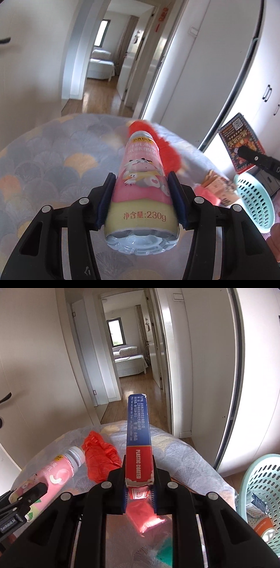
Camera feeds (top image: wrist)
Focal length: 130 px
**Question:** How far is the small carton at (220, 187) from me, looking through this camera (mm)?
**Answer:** ~216 mm

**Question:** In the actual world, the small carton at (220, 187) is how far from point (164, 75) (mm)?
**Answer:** ~984 mm

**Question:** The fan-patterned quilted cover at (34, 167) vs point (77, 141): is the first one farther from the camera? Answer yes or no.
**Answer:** no

